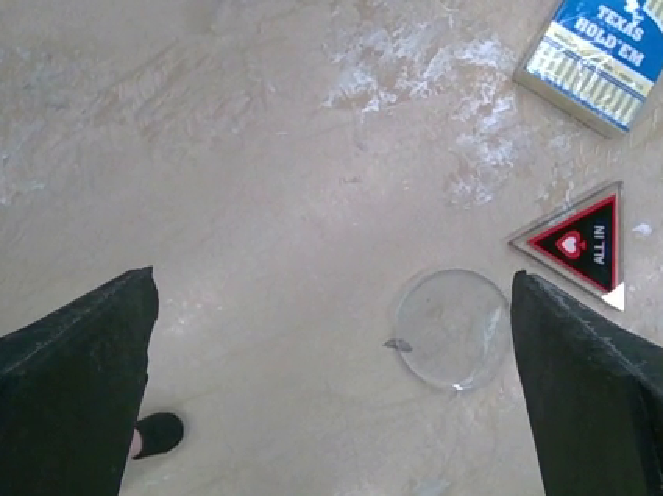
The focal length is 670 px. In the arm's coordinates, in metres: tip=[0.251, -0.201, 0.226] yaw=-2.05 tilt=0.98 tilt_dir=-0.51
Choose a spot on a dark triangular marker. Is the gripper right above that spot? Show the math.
Dark triangular marker: at (571, 239)
Spot straight below the gripper: (334, 274)
Offset right in the picture ≈ 0.128 m
Offset up in the picture ≈ 0.019 m
Picture right, in the arm's axes = (cos(yaw), sin(yaw)) = (cos(-2.05), sin(-2.05)) = (-0.461, -0.887)
Picture up, in the arm's axes = (-sin(yaw), cos(yaw)) = (0.887, -0.461)
Move = offset right × picture right + offset up × picture up = 0.128 × (-0.461, -0.887) + 0.019 × (0.887, -0.461) = (-0.042, -0.122) m
Goal = tip + move = (0.251, -0.201) + (-0.042, -0.122) = (0.209, -0.323) m
Distance to move = √((-0.042)² + (-0.122)²) = 0.129 m
Lined up (within 0.02 m)? 0.129 ≥ 0.02, so no
